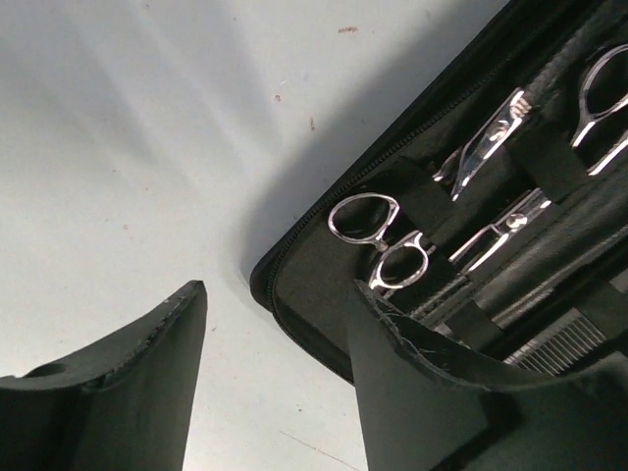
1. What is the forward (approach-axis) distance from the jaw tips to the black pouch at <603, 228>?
about 4.2 centimeters
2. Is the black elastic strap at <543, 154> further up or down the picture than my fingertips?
up
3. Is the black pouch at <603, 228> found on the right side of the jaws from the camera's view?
yes
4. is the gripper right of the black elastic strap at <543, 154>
no
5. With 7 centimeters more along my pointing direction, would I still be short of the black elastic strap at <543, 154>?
no
